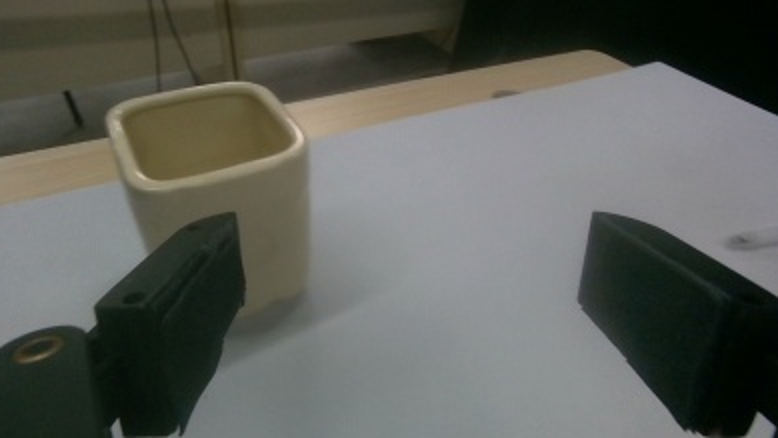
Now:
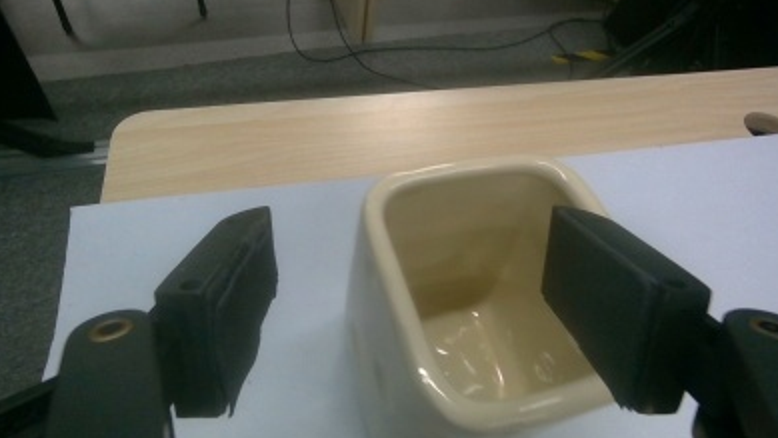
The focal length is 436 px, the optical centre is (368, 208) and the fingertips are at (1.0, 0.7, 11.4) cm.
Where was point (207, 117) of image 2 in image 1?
[44, 156]
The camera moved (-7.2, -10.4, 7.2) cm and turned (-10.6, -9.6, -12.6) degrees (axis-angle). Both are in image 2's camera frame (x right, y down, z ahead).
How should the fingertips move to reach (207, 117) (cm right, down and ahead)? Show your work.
Match in image 1: (44, 156)
Lens distortion: small
With the camera's turn undone = (44, 156) rotated by (10.6, 9.6, 12.6) degrees = (158, 22)
Disparity in y = 22 - 117 = -95 px
Pixels from centre = 22 - 208 = -186 px
Depth = (focal length * move down - pixels from centre * move ahead) / disparity = (436 * (-10.4) - (-186) * 7.2) / (-95) = (-4534.4 - (-1339.2)) / (-95) = -3195.2 / (-95) = 33.6 cm
Right of the camera = (x - centre x) * depth / focal length = (207 - 368) * 33.6 / 436 = -12.4 cm
Down from the camera = (y - centre y) * depth / focal length = (117 - 208) * 33.6 / 436 = -7.0 cm
From the fingertips = (right, down, depth) - fingertips = (-12.4, -7.0, 33.6) - (1.0, 0.7, 11.4) = (-13.4, -7.7, 22.2) cm
Between the fingers? no
